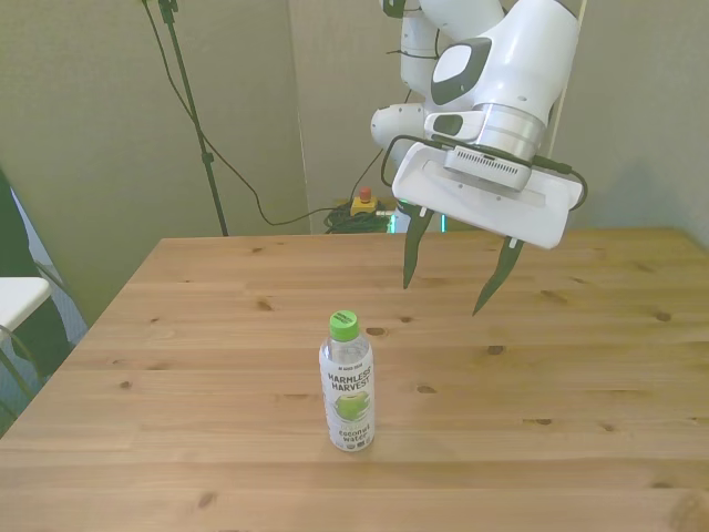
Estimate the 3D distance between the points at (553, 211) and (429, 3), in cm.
40.3
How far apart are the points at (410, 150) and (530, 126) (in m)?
0.131
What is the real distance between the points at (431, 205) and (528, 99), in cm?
15.0
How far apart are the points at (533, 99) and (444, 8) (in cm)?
29.2
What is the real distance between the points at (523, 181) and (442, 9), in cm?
34.7
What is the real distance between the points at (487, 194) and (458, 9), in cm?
34.2
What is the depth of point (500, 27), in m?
0.491
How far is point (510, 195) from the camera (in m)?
0.485
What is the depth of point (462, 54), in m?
0.510
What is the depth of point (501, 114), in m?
0.460
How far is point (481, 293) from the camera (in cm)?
49.8
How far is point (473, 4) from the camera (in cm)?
64.0
